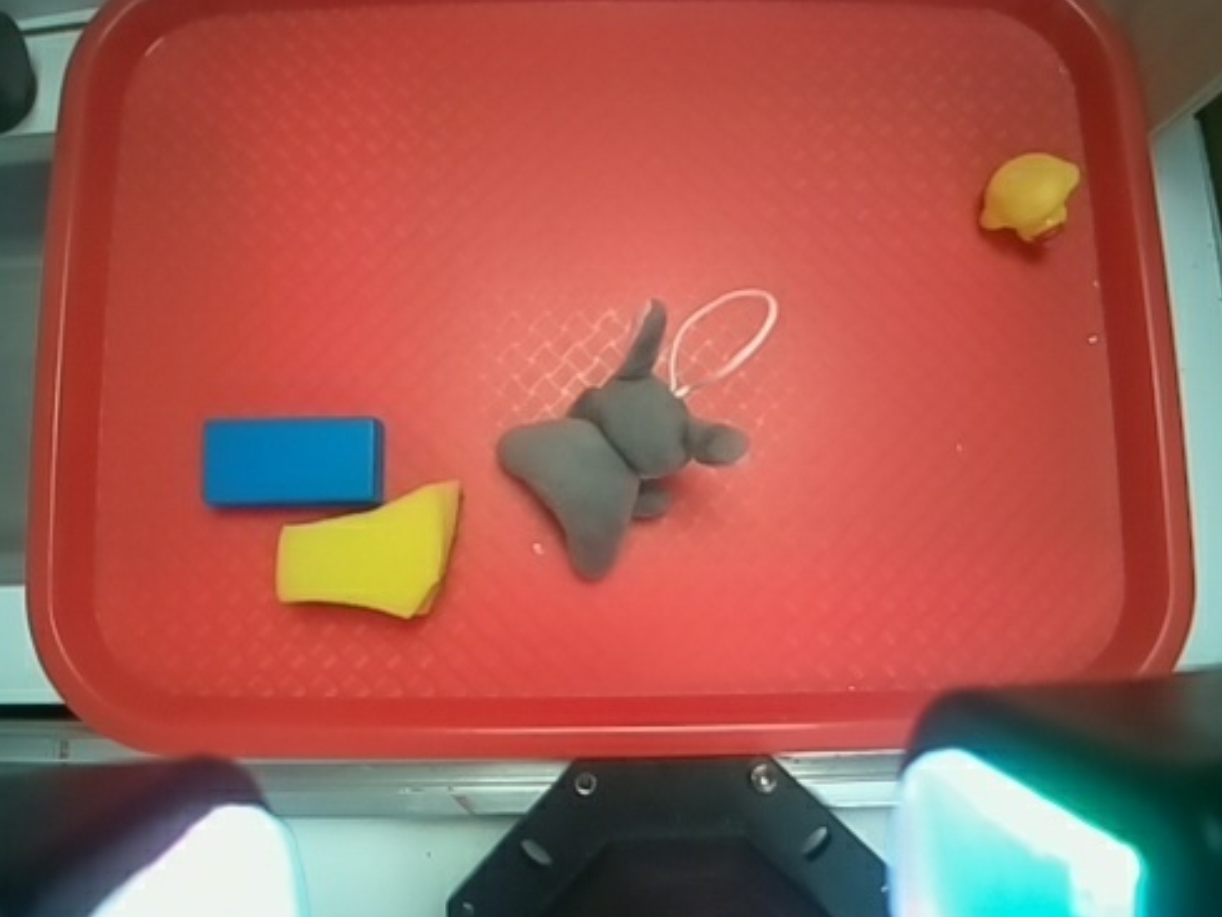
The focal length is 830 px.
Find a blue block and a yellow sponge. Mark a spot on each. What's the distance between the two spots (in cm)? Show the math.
Blue block: at (291, 462), depth ≈ 27.6 cm
Yellow sponge: at (366, 549), depth ≈ 26.0 cm
Gap in the image plane ≈ 4.2 cm
Depth gap = 27.6 - 26.0 = 1.6 cm
Total distance = √(gap in the image plane² + depth gap²) = √(4.2² + 1.6²) = 4.5 cm
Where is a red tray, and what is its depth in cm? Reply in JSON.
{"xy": [599, 687], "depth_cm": 28.4}
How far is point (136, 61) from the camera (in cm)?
30.3
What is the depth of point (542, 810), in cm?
26.6
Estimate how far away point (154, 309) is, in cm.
29.5
